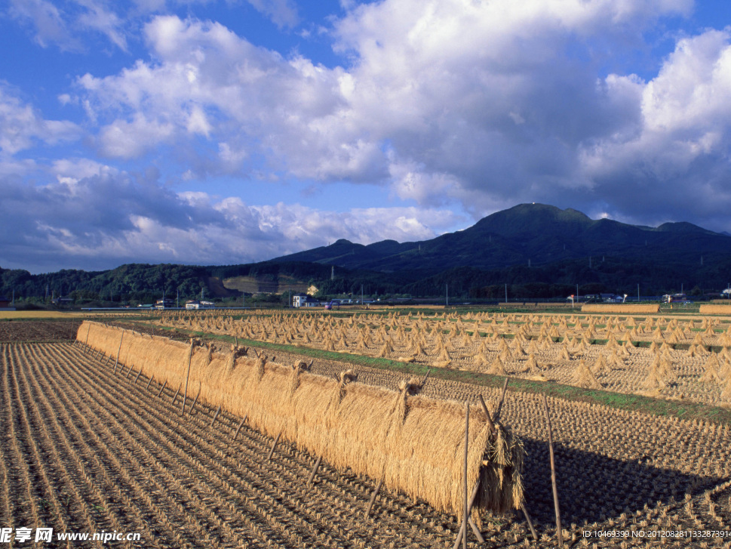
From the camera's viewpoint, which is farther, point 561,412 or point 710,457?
point 561,412

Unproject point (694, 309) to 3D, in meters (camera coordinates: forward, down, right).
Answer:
(52.73, 3.95, 36.25)

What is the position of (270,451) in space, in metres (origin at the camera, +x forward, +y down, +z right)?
(8.36, 3.09, -1.66)

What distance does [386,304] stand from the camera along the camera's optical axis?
77.0 m

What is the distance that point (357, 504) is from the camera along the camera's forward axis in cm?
646

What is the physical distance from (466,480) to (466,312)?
51817mm

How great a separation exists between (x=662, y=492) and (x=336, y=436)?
4700 millimetres

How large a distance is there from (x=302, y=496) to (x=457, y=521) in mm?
2185

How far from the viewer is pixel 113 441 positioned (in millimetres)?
9306

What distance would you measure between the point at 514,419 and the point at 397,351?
12.2 meters

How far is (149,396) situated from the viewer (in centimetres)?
1400

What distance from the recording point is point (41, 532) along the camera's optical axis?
5579mm

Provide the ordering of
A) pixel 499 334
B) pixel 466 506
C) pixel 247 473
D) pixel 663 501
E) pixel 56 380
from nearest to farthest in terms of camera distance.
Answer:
pixel 466 506 < pixel 663 501 < pixel 247 473 < pixel 56 380 < pixel 499 334

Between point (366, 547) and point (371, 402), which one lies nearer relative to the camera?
point (366, 547)

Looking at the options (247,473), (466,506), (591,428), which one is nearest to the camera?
(466,506)

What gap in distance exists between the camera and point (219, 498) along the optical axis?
6.59 m

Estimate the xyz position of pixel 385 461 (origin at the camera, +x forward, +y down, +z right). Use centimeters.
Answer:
(666, 260, 28)

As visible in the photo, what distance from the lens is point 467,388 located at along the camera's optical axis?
46.0ft

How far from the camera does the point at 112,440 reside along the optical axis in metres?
9.35

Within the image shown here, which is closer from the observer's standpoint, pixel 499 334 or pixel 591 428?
pixel 591 428

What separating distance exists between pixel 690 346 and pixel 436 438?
1940cm

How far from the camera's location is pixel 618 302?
7054 centimetres

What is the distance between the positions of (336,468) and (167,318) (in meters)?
46.3
